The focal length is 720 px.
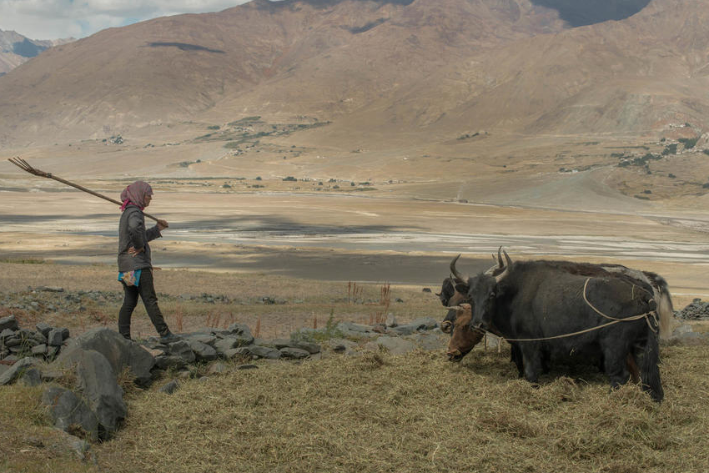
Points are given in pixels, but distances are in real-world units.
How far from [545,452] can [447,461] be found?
91 cm

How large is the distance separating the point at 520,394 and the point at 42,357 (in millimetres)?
5636

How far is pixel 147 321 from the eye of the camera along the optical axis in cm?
1480

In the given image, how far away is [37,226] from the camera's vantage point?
151 feet

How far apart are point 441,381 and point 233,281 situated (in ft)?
56.1

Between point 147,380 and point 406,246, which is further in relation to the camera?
point 406,246

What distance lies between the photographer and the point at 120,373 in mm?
7757

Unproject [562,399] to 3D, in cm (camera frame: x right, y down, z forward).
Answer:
(215, 168, 748)

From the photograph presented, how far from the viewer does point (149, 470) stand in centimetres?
591

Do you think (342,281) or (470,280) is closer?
(470,280)

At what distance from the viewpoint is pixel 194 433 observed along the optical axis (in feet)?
21.6

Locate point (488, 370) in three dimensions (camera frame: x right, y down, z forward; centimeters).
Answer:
(161, 162, 868)

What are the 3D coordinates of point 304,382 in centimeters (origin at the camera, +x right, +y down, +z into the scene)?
(-56, 163, 803)

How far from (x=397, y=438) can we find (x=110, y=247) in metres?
32.0

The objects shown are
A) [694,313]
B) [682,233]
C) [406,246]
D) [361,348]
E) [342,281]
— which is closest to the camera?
[361,348]

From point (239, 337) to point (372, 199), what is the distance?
65057 mm

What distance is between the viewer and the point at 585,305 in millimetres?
7879

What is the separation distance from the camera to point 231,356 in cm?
909

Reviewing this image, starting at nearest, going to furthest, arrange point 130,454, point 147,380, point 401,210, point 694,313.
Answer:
point 130,454
point 147,380
point 694,313
point 401,210

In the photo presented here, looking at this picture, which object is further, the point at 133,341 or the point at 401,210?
the point at 401,210

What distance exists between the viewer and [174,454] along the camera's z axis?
20.3ft

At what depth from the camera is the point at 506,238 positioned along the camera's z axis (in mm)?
45305

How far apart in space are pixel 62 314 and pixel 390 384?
9302 millimetres
